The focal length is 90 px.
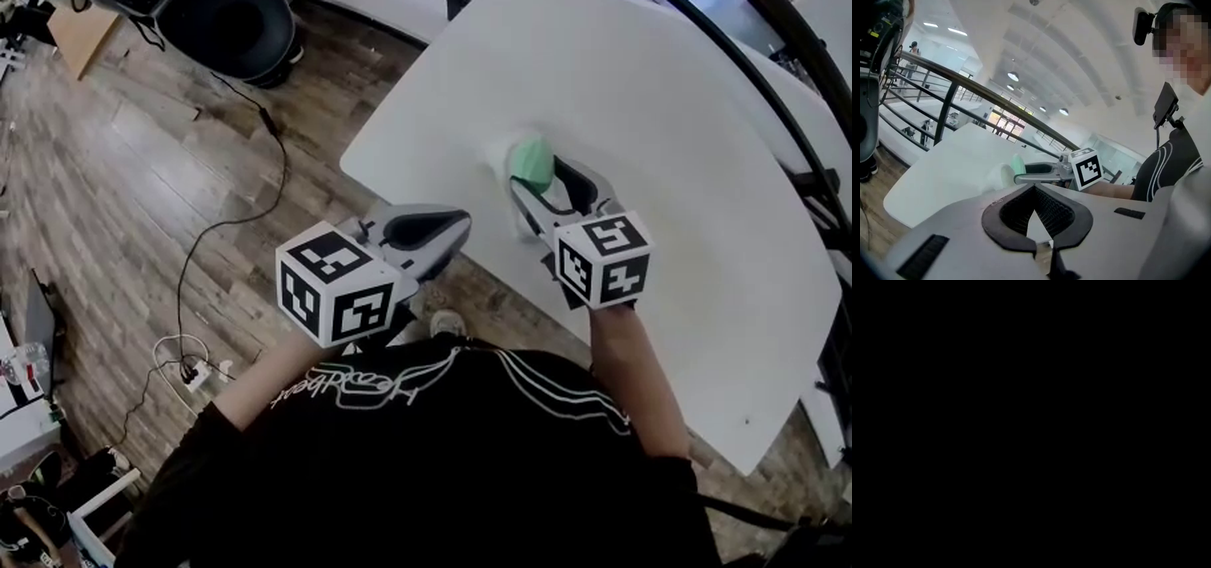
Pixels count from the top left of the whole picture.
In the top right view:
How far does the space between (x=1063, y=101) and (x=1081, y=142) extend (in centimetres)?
286.3

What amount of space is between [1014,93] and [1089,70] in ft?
16.196

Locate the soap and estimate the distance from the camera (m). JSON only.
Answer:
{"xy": [1018, 163], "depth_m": 0.203}

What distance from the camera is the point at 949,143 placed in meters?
0.258

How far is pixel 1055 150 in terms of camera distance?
5.702 metres

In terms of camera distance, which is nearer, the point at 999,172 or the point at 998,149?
the point at 999,172

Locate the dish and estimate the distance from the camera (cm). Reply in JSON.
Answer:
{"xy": [995, 176], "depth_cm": 20.8}

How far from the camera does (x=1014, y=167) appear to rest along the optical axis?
0.206 meters

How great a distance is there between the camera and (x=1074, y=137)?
507.1cm

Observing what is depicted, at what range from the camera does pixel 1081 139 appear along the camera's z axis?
15.565 feet

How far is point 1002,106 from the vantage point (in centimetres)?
66.2

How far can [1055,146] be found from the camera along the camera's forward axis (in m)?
5.831

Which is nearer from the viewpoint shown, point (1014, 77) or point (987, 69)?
point (1014, 77)

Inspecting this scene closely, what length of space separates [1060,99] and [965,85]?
5.879m

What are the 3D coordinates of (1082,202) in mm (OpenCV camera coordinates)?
(41, 55, 67)

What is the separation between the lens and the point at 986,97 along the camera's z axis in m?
0.591

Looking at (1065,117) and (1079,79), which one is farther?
(1065,117)

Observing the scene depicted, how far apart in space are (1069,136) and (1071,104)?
2.038m

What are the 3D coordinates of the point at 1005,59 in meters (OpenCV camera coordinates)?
(-1.582, -4.300, 3.735)
